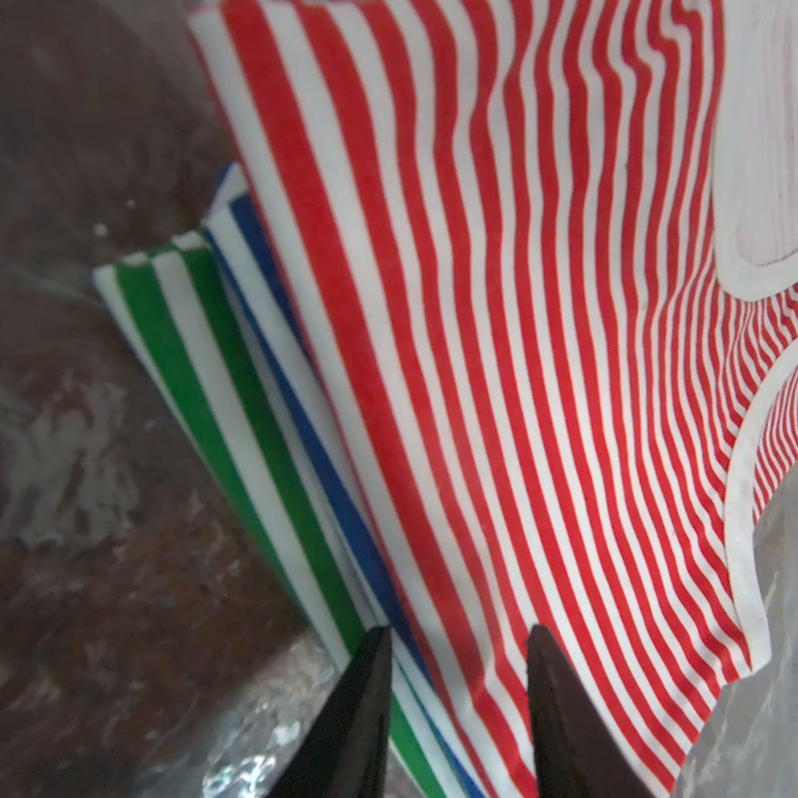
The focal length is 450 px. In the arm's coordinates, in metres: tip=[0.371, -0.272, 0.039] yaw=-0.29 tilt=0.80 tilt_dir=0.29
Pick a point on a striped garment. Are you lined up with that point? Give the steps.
Striped garment: pixel (564, 322)
Where the gripper would land if lowered vertically: (442, 638)
Gap right in the picture: about 0.039 m
Gap up in the picture: about 0.067 m
Picture right, in the arm's axes = (cos(yaw), sin(yaw)) = (cos(-0.29), sin(-0.29)) = (0.958, -0.286)
Picture up, in the arm's axes = (-sin(yaw), cos(yaw)) = (0.286, 0.958)
Move = gap right * picture right + gap up * picture up = 0.039 * (0.958, -0.286) + 0.067 * (0.286, 0.958) = (0.057, 0.053) m
Target = tip + move = (0.371, -0.272) + (0.057, 0.053) = (0.428, -0.219) m
Length of the move = sqrt(0.057^2 + 0.053^2) = 0.078 m
Lined up (within 0.02 m)? 0.078 >= 0.02, so no
